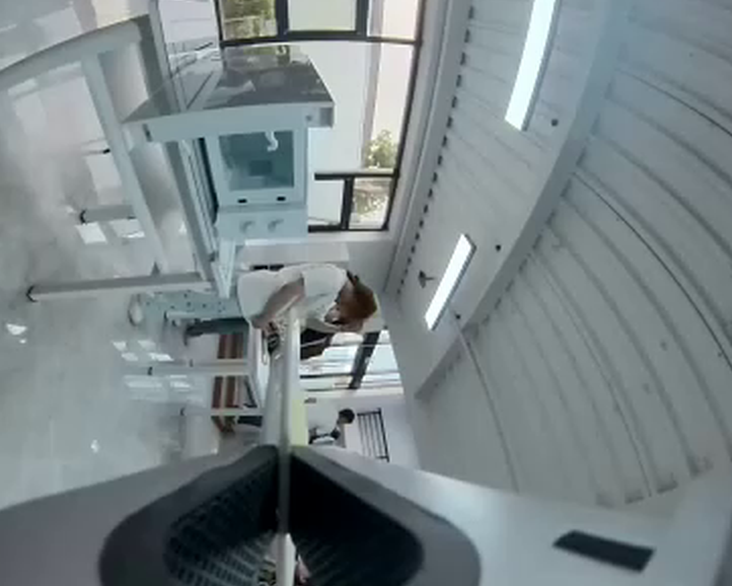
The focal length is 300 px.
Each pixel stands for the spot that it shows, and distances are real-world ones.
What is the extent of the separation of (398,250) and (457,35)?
282.1 centimetres

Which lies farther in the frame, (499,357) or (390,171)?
(390,171)

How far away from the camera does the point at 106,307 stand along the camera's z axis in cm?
112.5

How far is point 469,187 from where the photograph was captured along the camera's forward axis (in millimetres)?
3111

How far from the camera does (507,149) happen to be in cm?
248.2

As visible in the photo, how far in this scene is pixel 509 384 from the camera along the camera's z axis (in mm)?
2608

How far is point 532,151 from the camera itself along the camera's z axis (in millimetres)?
2221

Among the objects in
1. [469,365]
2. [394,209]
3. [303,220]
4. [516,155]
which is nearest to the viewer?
[303,220]

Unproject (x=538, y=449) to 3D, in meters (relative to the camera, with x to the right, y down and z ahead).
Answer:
(1.371, 1.164, 2.187)

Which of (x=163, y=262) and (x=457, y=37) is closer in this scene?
(x=163, y=262)

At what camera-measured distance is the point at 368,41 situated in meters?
2.767

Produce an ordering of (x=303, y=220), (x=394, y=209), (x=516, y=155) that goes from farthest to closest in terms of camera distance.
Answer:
(x=394, y=209) > (x=516, y=155) > (x=303, y=220)

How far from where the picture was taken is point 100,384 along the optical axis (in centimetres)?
101.5

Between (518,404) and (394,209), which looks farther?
(394,209)

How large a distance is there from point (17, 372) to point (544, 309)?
116.28 inches

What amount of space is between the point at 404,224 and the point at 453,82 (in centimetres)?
190.0

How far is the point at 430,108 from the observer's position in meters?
3.215

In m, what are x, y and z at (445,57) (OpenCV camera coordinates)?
(0.922, -2.352, 2.751)

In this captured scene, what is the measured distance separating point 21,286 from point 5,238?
0.182 meters

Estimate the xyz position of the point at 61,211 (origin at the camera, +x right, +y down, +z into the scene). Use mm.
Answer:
(-1221, -354, 840)

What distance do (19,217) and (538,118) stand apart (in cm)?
306.2

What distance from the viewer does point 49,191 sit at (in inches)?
30.03

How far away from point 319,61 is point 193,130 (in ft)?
11.226
